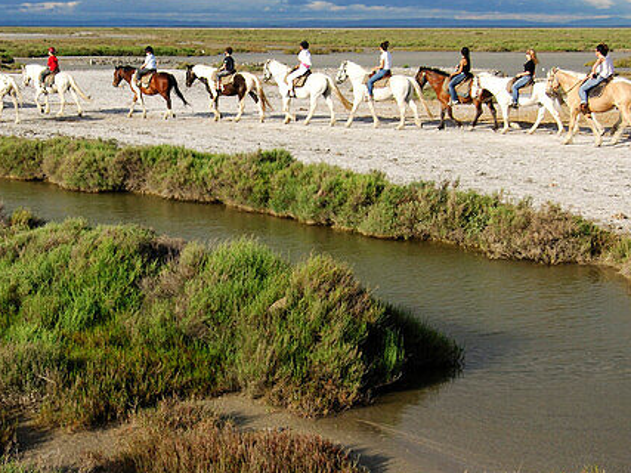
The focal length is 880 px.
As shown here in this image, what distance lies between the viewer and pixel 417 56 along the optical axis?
240ft

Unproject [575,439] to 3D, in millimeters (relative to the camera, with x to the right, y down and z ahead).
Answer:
(1997, 1602, 7249)

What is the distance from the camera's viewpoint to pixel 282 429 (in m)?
6.94

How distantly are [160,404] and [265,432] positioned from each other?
105cm

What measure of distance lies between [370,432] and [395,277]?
5556 millimetres

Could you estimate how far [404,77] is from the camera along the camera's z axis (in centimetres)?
2678

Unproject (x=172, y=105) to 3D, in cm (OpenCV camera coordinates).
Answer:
(-523, -471, 3177)

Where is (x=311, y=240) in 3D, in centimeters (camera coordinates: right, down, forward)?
(-12, 7, 1512)

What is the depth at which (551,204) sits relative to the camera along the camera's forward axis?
14747mm

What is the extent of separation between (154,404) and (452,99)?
69.9ft

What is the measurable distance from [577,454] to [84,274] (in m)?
5.39

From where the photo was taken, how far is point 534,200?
16618 mm

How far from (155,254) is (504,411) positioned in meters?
4.90

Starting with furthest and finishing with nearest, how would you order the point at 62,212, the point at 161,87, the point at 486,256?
the point at 161,87 > the point at 62,212 > the point at 486,256

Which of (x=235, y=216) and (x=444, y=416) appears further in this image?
(x=235, y=216)

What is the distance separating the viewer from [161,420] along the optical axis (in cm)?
661

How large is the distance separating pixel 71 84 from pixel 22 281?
857 inches

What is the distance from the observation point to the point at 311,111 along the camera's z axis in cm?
2665

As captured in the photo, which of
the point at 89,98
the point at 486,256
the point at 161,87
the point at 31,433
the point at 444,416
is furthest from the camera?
the point at 89,98

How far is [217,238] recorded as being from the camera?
14.6 metres

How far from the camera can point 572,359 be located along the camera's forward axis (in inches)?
368

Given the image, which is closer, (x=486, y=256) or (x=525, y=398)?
(x=525, y=398)

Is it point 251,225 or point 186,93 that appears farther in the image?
point 186,93
